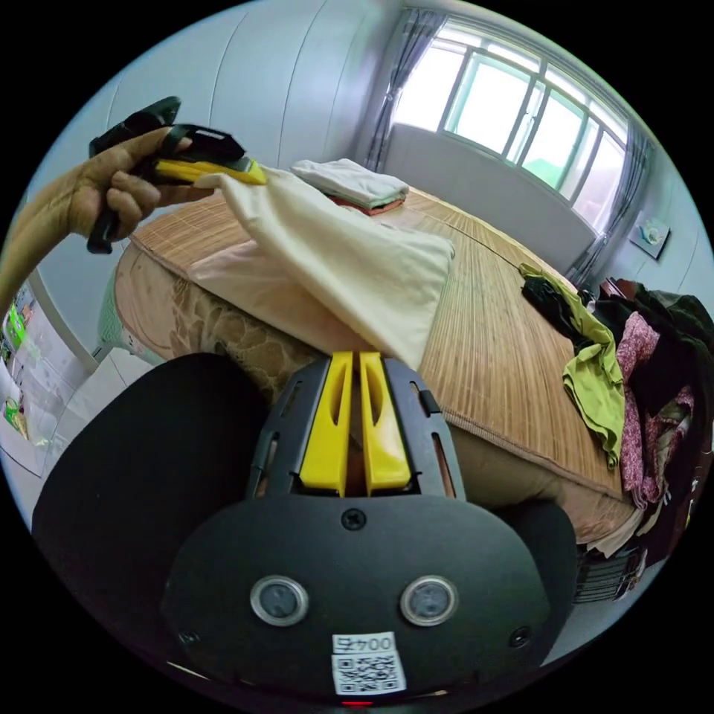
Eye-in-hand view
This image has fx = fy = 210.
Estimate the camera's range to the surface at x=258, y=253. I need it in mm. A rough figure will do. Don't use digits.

two hundred seventy-seven millimetres

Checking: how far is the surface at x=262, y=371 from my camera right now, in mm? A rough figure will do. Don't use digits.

two hundred fifty-nine millimetres

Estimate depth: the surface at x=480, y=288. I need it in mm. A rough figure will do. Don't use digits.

four hundred seventy-three millimetres

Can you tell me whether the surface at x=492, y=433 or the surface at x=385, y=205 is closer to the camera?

the surface at x=492, y=433

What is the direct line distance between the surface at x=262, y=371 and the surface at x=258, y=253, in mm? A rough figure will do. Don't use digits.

one hundred eighty-seven millimetres

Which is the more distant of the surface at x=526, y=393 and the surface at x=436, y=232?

the surface at x=436, y=232

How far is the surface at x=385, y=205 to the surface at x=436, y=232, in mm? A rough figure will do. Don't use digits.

two hundred thirty-six millimetres

